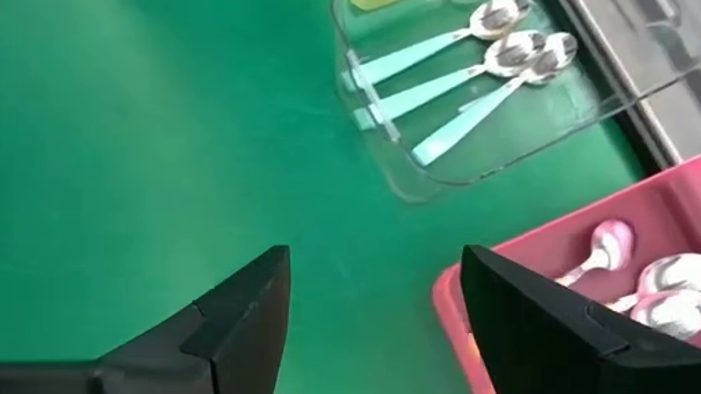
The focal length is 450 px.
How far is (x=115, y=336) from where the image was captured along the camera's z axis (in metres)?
0.34

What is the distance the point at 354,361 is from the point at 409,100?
0.742 feet

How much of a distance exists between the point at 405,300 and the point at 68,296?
263mm

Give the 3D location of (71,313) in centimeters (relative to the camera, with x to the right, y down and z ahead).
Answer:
(-21.2, 8.8, 33.7)

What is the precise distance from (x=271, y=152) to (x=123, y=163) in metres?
0.12

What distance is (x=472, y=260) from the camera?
0.10m

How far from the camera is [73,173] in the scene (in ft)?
1.18

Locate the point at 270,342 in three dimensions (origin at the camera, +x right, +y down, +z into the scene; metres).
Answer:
(-0.015, 0.027, 0.085)

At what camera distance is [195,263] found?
0.36 meters

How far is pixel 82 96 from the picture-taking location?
0.38m

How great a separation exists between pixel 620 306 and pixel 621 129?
168 millimetres

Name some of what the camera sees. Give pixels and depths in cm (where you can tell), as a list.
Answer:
- clear plastic bin (624,21)
- pink plastic bin (679,216): 40.7 cm

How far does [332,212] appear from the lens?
14.90 inches

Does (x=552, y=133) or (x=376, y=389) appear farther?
(x=552, y=133)

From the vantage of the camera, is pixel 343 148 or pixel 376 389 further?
pixel 343 148

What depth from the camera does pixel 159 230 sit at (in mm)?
359

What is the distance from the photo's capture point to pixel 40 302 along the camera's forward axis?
1.102 ft
